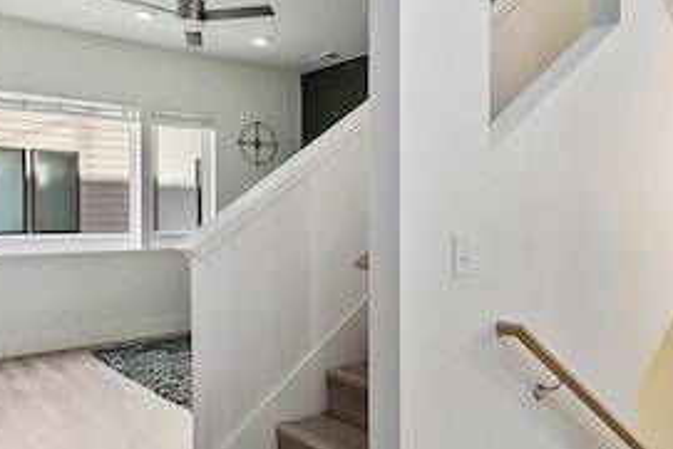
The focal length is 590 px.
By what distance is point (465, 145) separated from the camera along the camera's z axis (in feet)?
5.33

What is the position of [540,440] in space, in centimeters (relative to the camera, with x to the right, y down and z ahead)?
(64, 67, 182)

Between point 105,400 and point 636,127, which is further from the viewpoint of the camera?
point 105,400

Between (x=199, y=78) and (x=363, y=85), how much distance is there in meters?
1.63

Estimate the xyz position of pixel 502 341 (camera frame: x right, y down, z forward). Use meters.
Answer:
(0.49, 0.34, 1.72)

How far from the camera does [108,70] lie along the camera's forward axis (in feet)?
17.7

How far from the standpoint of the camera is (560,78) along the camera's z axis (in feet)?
6.55

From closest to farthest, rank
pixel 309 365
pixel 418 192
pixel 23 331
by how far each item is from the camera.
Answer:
pixel 418 192 < pixel 309 365 < pixel 23 331

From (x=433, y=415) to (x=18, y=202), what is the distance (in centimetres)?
477

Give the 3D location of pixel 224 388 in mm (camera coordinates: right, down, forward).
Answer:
(-431, 640, 2334)

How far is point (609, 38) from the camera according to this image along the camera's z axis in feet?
7.09

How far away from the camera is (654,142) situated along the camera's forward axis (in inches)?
97.2

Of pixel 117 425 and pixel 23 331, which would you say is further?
pixel 23 331

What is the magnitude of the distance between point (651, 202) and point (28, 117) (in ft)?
15.9

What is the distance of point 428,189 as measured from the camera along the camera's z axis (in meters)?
1.52

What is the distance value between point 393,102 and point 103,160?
470 centimetres

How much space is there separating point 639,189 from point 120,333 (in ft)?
15.1

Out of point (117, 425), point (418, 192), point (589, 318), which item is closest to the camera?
point (418, 192)

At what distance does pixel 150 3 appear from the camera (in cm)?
437

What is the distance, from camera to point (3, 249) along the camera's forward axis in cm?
509

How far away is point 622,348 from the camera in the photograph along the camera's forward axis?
7.68 feet

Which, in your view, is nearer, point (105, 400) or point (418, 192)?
point (418, 192)

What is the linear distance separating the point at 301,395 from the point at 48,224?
3753 millimetres
